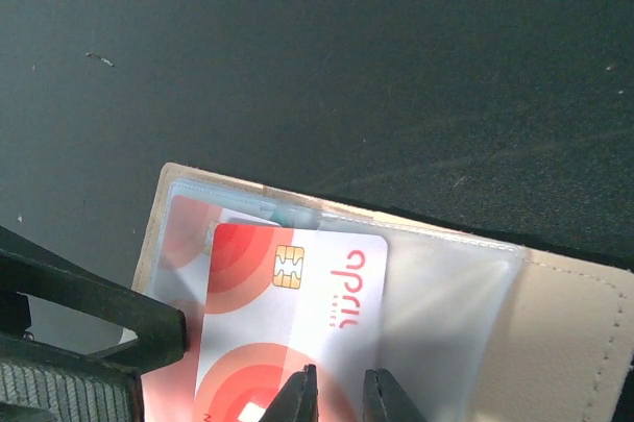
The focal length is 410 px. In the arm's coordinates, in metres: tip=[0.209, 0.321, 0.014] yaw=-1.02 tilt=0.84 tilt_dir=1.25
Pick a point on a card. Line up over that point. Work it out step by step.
Card: pixel (295, 294)
Where the gripper would land: (348, 391)
Error right in the image ≈ -0.014 m
Error up in the image ≈ 0.024 m
Image right, in the arm's axes = (cos(yaw), sin(yaw)) = (cos(-1.02), sin(-1.02)) = (0.523, -0.852)
Image up, in the arm's axes = (-sin(yaw), cos(yaw)) = (0.852, 0.523)
Move = error right × image right + error up × image up = -0.014 × (0.523, -0.852) + 0.024 × (0.852, 0.523) = (0.013, 0.024) m
New position = tip + move = (0.209, 0.321) + (0.013, 0.024) = (0.222, 0.345) m
Distance to move = √(0.013² + 0.024²) = 0.027 m
Lined up already (within 0.02 m)? 0.027 ≥ 0.02, so no
